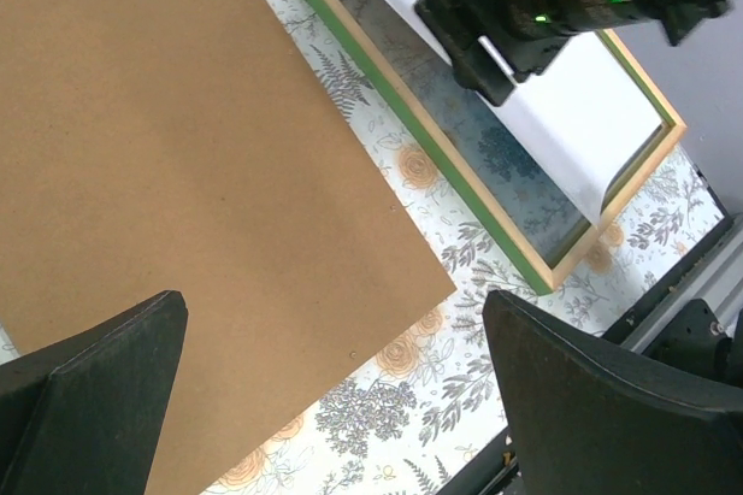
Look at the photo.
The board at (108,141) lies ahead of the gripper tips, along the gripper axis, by 216mm.
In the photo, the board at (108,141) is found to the left of the gripper.
